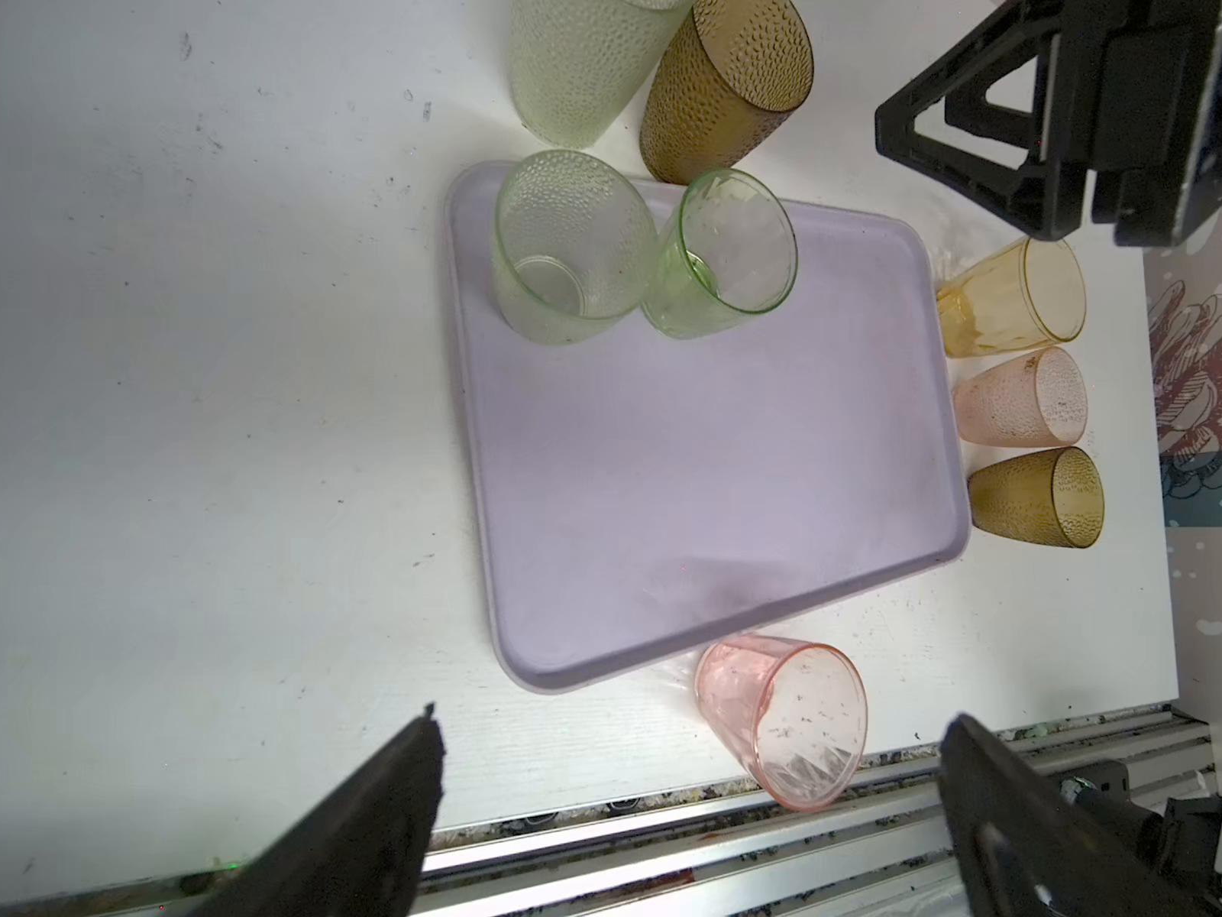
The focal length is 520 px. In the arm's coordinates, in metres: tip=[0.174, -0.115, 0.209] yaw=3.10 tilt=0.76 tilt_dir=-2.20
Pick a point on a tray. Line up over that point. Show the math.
Tray: at (715, 482)
Going straight down, the gripper lands at: (503, 605)
Offset right in the image ~ 0.127 m
Offset up in the image ~ 0.063 m
Image right, in the arm's axes = (cos(yaw), sin(yaw)) = (cos(3.10), sin(3.10)) = (-0.999, 0.042)
Image up, in the arm's axes = (-sin(yaw), cos(yaw)) = (-0.042, -0.999)
Move = offset right * image right + offset up * image up = 0.127 * (-0.999, 0.042) + 0.063 * (-0.042, -0.999) = (-0.130, -0.058) m
New position = tip + move = (0.174, -0.115) + (-0.130, -0.058) = (0.044, -0.173) m
Distance to move = sqrt((-0.130)**2 + (-0.058)**2) = 0.142 m
Already lined up (within 0.02 m)? 0.142 >= 0.02, so no
